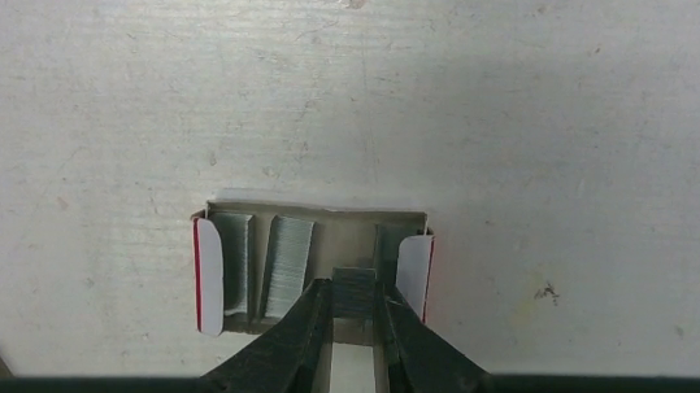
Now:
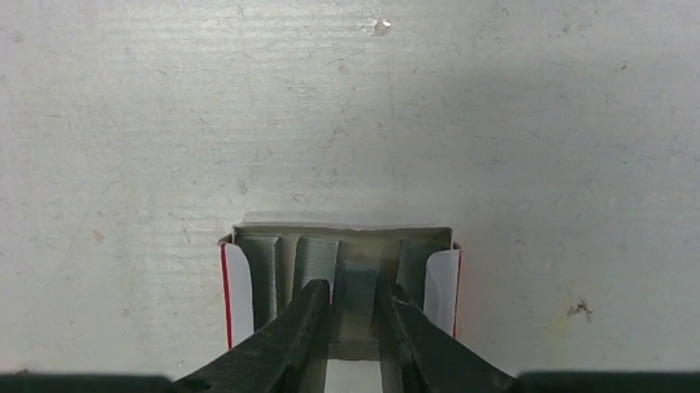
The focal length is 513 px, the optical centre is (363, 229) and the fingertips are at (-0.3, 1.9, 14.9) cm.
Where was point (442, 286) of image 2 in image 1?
[414, 270]
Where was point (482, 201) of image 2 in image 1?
[454, 181]
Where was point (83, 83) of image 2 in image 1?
[50, 45]
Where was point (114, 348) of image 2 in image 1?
[78, 319]
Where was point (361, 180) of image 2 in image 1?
[332, 156]
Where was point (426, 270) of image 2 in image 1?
[399, 253]
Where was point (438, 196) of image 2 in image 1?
[409, 174]
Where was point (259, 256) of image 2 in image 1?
[231, 233]
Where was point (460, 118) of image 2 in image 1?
[433, 96]
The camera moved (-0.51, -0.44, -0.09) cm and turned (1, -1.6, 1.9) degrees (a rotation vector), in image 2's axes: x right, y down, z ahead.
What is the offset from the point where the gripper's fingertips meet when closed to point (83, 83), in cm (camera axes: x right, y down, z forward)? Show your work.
Match in image 1: (50, 45)
Lens distortion: too large to triangulate
Depth ≈ 14.8 cm
Right of the camera ≈ -8.2 cm
Down from the camera ≈ -4.3 cm
From the fingertips = (right, down, depth) - fingertips = (-8.2, -4.3, 14.8) - (-0.3, 1.9, 14.9) = (-7.9, -6.2, -0.1) cm
Would the fingertips close on that exact spot? no
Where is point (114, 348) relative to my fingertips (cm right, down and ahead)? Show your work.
Match in image 1: (78, 319)
Lens distortion: small, but the point shifts too little to triangulate reliably
Depth ≈ 17.2 cm
Right of the camera = (x - centre x) * depth / focal length = (114 - 363) * 17.2 / 513 = -8.3 cm
Down from the camera = (y - centre y) * depth / focal length = (348 - 229) * 17.2 / 513 = 4.0 cm
From the fingertips = (right, down, depth) - fingertips = (-8.3, 4.0, 17.2) - (-0.3, 1.9, 14.9) = (-8.0, 2.1, 2.3) cm
Would the fingertips close on that exact spot? no
